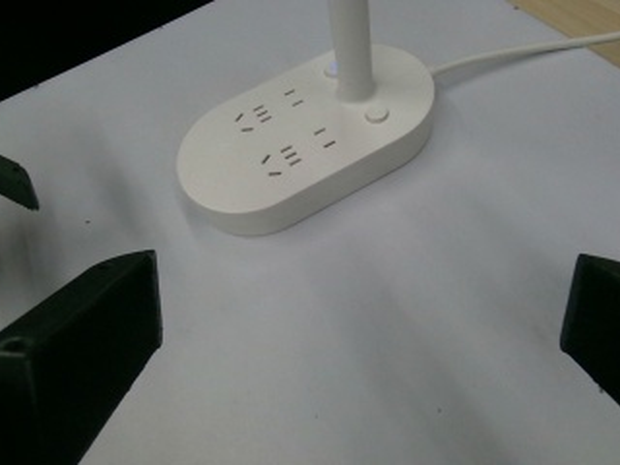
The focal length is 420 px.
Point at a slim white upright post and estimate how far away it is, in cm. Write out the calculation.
Position in the image: (349, 43)
Edge pixels: (333, 51), (370, 49)
Apparent size = √((370 − 333)² + (51 − 49)²) = 37 px
Physical size ≈ 2.2 cm
Depth = focal length × physical size / apparent size = 420 × 2.2 / 37 = 25.0 cm
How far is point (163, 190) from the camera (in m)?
0.309
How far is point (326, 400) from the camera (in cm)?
21.9
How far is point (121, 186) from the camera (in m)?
0.318
